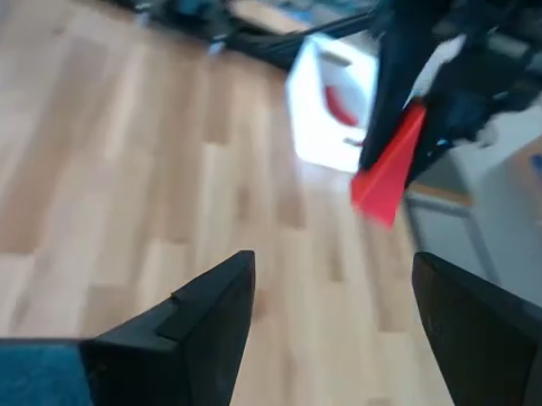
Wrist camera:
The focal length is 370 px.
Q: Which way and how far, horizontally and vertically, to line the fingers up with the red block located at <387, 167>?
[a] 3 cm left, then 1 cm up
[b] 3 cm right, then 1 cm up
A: b
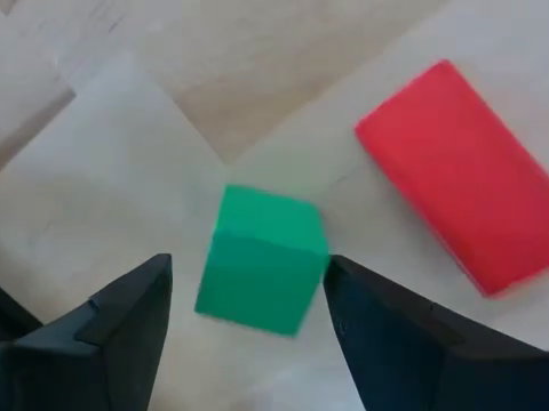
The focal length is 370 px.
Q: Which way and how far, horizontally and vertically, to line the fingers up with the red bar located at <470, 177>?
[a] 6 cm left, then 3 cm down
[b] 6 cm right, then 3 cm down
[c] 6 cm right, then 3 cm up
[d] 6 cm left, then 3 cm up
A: c
